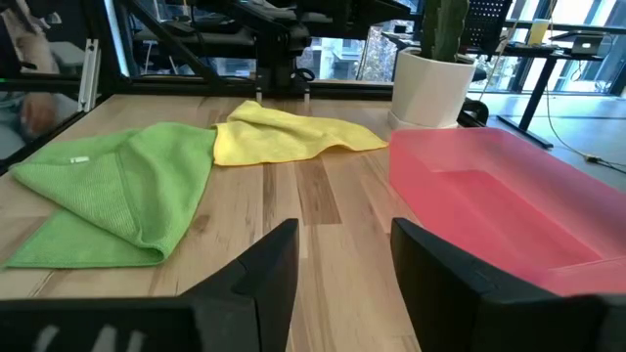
[INFO] fingertip-to-green towel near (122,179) distance (m): 0.37
